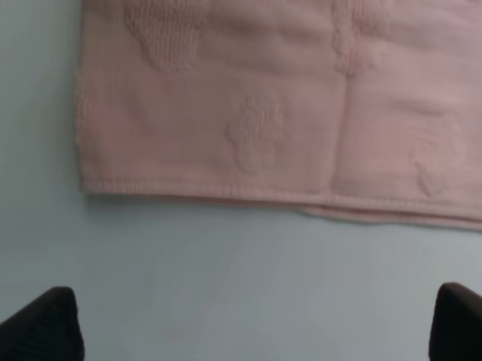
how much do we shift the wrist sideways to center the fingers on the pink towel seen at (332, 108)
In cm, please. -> Right: 4.3 centimetres.
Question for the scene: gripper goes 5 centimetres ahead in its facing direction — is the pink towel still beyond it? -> Yes.
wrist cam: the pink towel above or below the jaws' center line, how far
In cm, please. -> Up: 2.3 centimetres.
